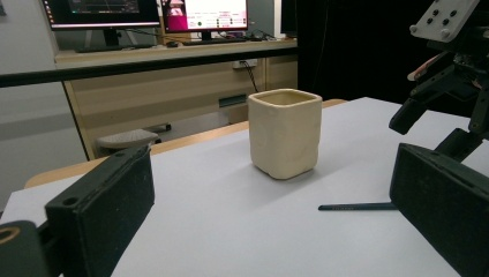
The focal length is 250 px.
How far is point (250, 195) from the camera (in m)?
0.319
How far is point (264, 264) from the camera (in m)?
0.223
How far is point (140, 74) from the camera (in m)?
1.329
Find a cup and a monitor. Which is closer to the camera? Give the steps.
Cup: pixel (284, 110), depth ≈ 29.8 cm
Monitor: pixel (190, 15), depth ≈ 169.9 cm
Compare the depths: 29.8 < 169.9
Answer: cup
